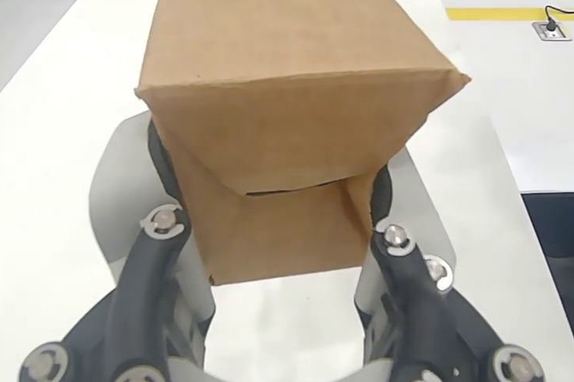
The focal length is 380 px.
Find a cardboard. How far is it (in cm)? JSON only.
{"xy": [285, 80], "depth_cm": 8.3}
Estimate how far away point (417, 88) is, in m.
0.088
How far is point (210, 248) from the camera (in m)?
0.120
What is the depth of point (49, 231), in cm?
33.8
